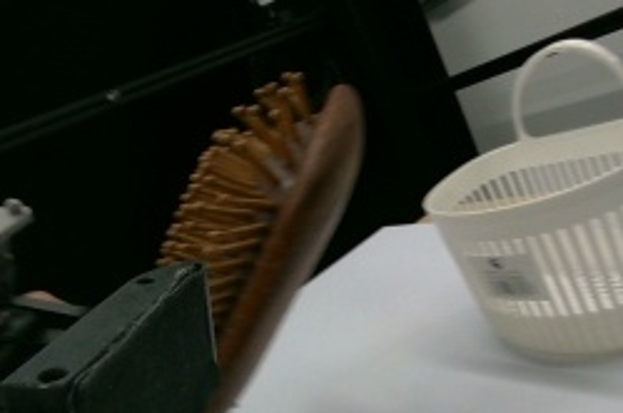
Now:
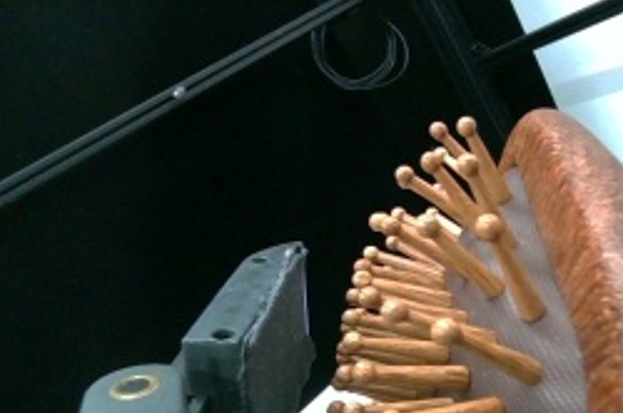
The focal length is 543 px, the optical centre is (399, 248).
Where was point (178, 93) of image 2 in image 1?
[113, 97]
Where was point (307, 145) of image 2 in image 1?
hidden
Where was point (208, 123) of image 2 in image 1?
[140, 129]
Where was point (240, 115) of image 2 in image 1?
[173, 126]
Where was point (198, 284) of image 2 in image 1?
[114, 286]
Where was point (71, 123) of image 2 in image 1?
out of view
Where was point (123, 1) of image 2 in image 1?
[65, 6]
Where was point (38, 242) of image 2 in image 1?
out of view
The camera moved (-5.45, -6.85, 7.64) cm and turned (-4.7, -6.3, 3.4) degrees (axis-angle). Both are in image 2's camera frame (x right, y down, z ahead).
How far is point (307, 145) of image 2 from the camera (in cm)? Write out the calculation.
Match in image 1: hidden, so can't triangulate
Depth ≈ 143.3 cm
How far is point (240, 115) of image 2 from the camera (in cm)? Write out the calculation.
Match in image 1: (173, 126)
Lens distortion: small
Without the rotation = (173, 126) rotated by (4.7, 6.3, -3.4) degrees = (229, 96)
Disparity in y = 96 − 115 = -19 px
Pixels from centre = 96 − 248 = -152 px
Depth = (focal length × move down − pixels from centre × move ahead) ÷ disparity = (543 × (-6.85) − (-152) × 7.64) ÷ (-19) = (-3719.55 − (-1161.28)) ÷ (-19) = -2558.27 ÷ (-19) = 134.6 cm
